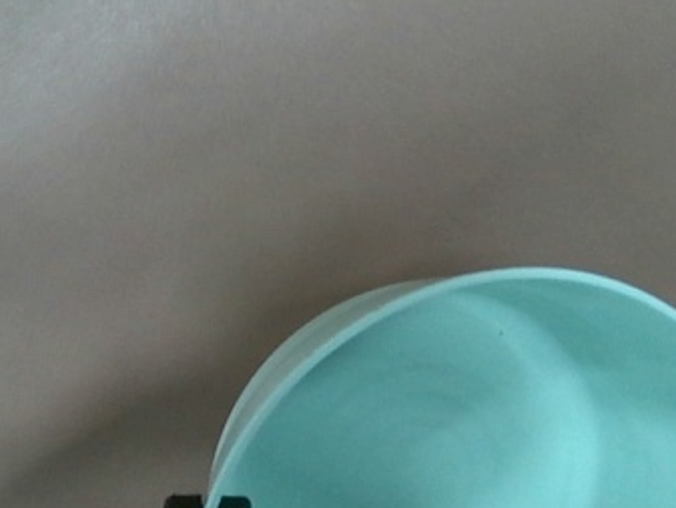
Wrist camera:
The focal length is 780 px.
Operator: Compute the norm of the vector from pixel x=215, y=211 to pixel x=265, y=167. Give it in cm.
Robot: About 1.8cm, straight-line.
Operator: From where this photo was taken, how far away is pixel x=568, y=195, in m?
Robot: It's about 0.219m away.
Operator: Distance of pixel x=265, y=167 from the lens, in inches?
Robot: Its depth is about 8.0in.
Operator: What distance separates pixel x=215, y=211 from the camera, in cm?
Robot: I'd estimate 20.3cm.
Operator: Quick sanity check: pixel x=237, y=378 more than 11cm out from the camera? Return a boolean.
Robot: true
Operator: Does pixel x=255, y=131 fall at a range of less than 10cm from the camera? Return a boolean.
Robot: false
